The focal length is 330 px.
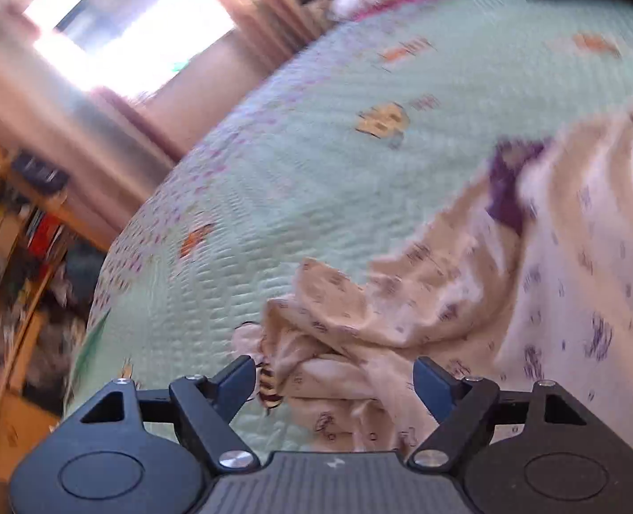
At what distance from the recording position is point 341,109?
545 mm

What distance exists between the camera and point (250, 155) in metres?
0.703

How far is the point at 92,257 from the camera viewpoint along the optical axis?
1761mm

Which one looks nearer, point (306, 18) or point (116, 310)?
point (116, 310)

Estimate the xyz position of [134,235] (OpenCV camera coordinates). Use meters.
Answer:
(-0.668, -0.089, 1.087)

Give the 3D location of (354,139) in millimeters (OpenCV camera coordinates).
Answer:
(51, -164, 439)

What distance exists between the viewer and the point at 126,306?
25.69 inches

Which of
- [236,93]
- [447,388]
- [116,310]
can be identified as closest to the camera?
[447,388]

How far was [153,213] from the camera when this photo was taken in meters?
1.070

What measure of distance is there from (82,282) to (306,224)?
2.019m

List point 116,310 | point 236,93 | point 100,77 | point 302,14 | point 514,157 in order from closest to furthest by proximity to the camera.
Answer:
point 514,157 → point 116,310 → point 100,77 → point 302,14 → point 236,93

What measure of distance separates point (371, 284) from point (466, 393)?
14.8 cm

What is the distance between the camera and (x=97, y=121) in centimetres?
167.8

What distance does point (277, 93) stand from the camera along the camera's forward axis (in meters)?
0.997

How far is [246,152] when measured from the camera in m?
0.741

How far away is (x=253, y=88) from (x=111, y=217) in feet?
4.306

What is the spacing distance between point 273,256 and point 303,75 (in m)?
0.819

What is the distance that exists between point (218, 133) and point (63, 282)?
1.492 meters

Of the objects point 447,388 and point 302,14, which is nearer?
point 447,388

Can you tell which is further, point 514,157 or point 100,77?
point 100,77

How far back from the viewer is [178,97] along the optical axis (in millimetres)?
1982

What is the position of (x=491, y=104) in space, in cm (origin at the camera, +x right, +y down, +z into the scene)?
(19.3, -17.7, 31.0)

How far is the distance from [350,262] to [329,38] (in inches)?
51.95
